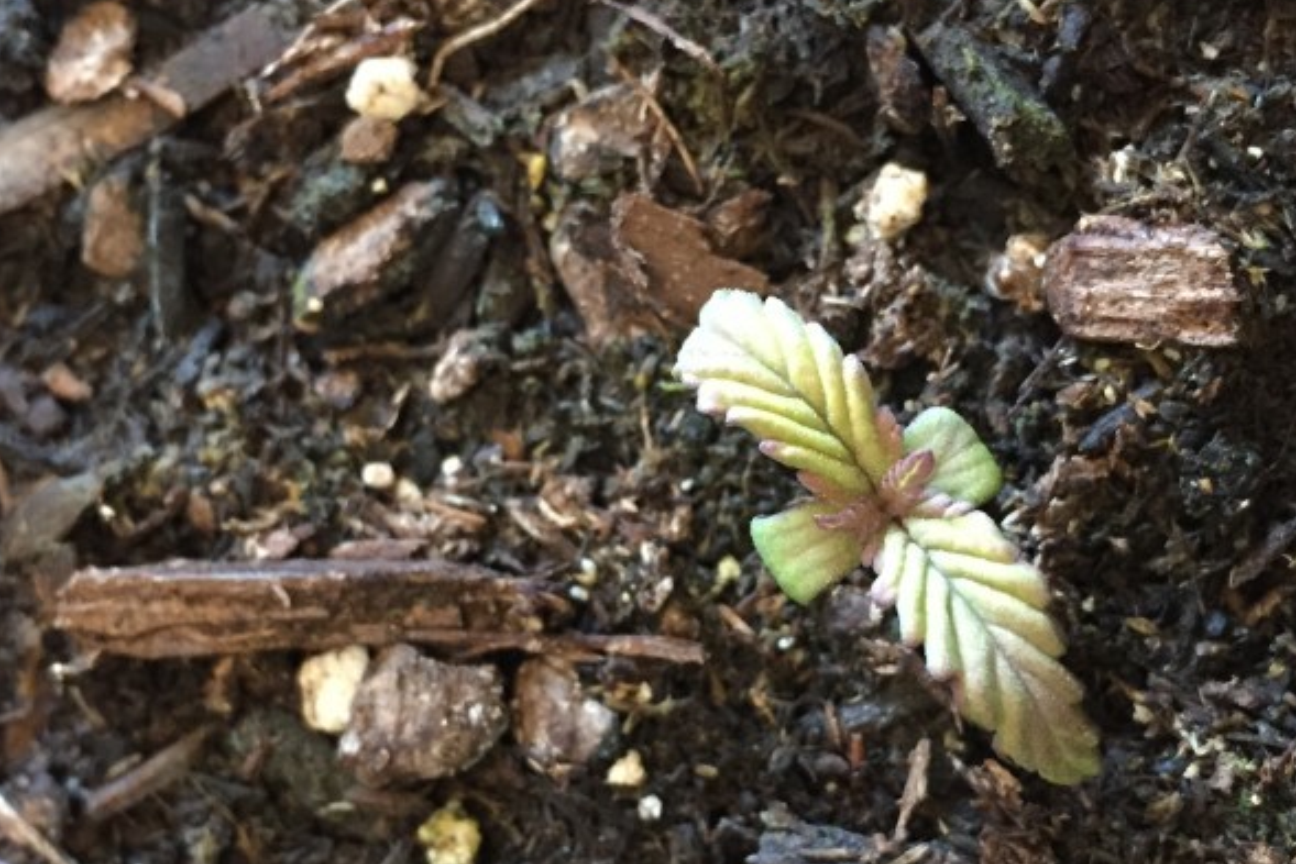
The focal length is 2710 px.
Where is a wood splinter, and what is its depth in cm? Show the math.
Pixel: (326, 607)
Opposite edges: (56, 603), (696, 645)
Span in the image = sqrt((696 - 56)^2 + (645 - 603)^2) = 641 px
Real span: about 4.3 cm
Distance from the camera = focal length * real span / span in the image = 2710 * 4.3 / 641 = 18.2 cm
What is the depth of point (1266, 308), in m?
0.165
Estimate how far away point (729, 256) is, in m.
0.178
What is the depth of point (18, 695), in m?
0.195
